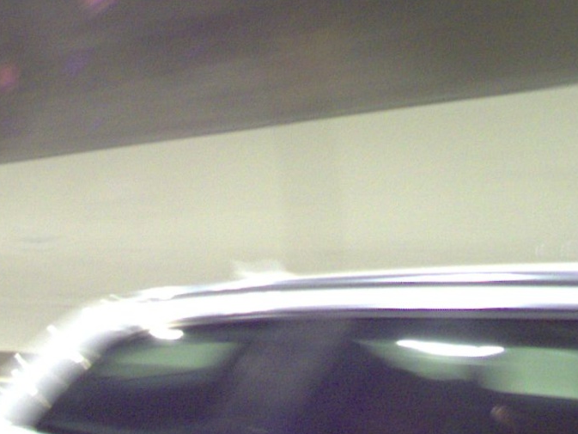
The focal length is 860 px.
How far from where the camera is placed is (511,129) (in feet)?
30.3

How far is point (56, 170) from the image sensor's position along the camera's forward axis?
12.6 metres

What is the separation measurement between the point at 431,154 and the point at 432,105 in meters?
0.53

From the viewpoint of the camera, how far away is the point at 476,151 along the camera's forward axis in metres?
9.47

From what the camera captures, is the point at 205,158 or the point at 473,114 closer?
the point at 473,114

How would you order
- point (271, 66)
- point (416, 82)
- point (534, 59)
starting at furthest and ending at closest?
point (271, 66) → point (416, 82) → point (534, 59)

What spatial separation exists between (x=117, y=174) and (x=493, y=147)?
17.1 ft

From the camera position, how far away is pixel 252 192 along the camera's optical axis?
10.9 meters

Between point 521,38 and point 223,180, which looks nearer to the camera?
point 521,38

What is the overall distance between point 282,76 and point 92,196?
3.68 metres

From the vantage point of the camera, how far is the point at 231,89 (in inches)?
420

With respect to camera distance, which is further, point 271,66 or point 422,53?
point 271,66

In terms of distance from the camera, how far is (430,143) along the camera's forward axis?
969 centimetres

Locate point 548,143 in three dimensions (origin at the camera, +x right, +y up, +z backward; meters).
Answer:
(2.50, 0.69, -9.10)

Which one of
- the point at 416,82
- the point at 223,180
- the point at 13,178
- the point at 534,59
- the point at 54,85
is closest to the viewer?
the point at 534,59

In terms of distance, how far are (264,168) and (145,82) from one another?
6.51 feet

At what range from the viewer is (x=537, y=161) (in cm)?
917

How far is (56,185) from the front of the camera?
1264cm

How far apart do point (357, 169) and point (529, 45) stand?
223cm

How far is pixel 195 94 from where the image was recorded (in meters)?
10.9

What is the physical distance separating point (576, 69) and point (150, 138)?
17.4ft

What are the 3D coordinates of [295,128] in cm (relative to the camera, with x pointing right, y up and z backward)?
(5, 102, -1044)

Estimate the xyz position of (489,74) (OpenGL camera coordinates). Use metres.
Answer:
(1.96, 1.39, -9.21)
